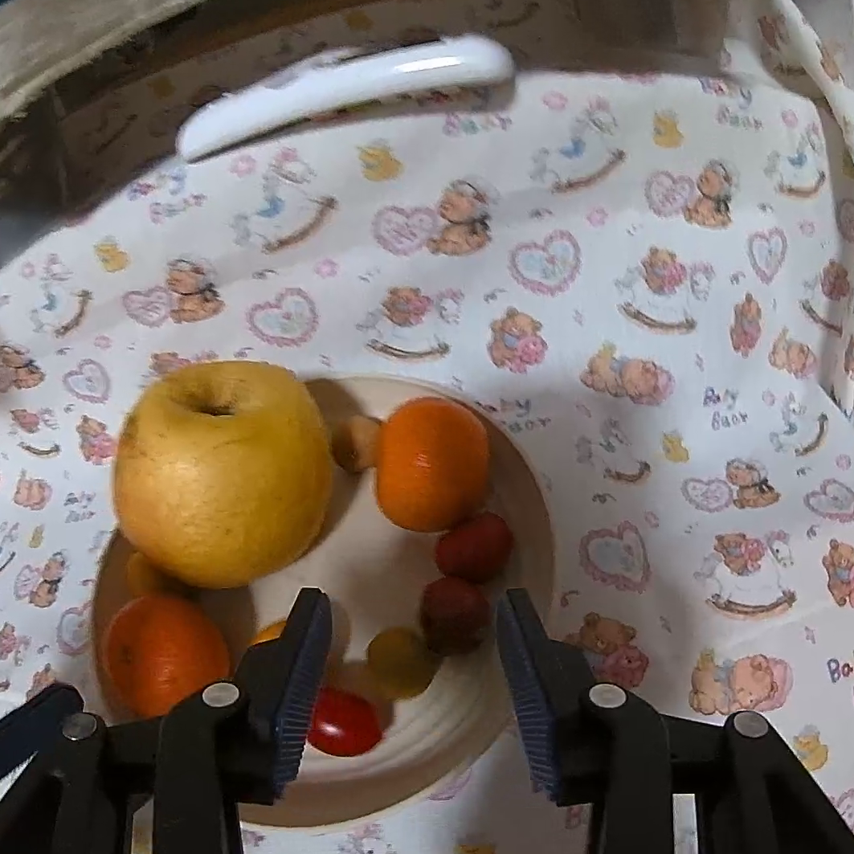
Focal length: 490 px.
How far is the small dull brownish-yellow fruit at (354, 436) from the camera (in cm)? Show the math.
Real span ≈ 2.5 cm
Edges: (349, 471), (358, 415)
Span in pixels = √((358 − 349)² + (471 − 415)²) = 57 px
Distance from the camera = focal length × real span ÷ span in pixels = 490 × 2.5 ÷ 57 = 21.5 cm
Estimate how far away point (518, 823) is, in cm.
12.8
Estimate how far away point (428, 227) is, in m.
0.200
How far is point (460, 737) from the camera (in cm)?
13.4
